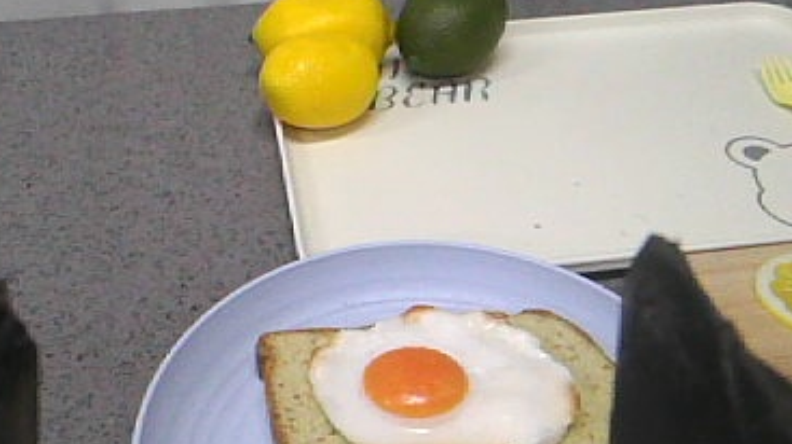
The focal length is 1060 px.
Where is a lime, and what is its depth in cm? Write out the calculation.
Location: (456, 14)
Edges: (405, 1), (494, 45)
Size in the image = sqrt((494 - 405)^2 + (45 - 1)^2) = 99 px
True size: about 6.3 cm
Distance from the camera = focal length * true size / size in the image = 1060 * 6.3 / 99 = 67.5 cm
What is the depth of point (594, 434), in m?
0.402
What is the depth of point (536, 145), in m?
0.619
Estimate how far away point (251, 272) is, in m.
0.528
